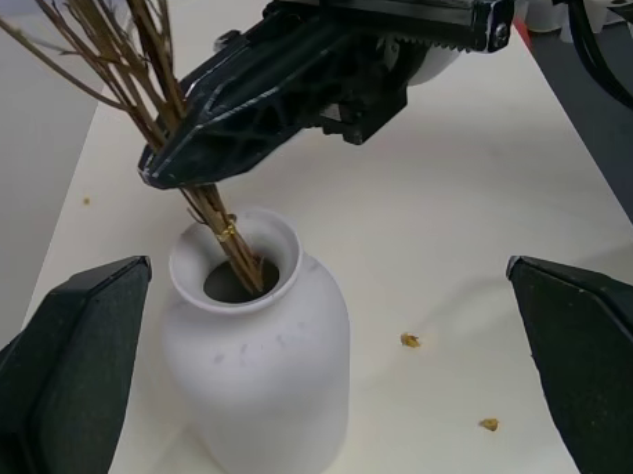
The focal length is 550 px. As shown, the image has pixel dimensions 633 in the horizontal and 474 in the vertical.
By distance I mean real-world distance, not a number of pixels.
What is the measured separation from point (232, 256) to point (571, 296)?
119mm

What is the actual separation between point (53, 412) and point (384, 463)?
0.234m

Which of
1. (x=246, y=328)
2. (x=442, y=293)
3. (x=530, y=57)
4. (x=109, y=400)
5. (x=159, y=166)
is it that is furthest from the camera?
(x=530, y=57)

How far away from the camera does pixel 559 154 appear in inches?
15.64

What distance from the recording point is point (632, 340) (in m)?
0.072

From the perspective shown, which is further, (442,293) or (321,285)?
(442,293)

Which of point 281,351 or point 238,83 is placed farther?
point 281,351

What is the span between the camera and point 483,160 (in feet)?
1.304

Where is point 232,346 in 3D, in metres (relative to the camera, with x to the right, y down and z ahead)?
(-0.028, 0.037, 0.182)

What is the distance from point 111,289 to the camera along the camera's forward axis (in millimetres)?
81

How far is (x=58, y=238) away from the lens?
373 mm

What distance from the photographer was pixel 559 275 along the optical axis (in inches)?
3.55

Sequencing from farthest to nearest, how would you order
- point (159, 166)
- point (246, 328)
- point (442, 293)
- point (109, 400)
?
point (442, 293) > point (246, 328) > point (159, 166) > point (109, 400)

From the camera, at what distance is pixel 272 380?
0.615 feet

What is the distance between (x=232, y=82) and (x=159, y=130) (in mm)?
23

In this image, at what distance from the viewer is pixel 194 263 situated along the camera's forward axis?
19.1cm

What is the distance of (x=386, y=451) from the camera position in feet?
0.886

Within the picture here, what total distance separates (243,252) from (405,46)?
0.274ft

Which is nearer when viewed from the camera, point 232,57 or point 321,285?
point 232,57

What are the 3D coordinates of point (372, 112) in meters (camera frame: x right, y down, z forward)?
(0.018, -0.040, 0.177)

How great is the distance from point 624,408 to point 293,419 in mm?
148

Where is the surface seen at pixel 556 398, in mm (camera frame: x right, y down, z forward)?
(39, 26, 92)

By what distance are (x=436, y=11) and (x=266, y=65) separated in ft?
0.150
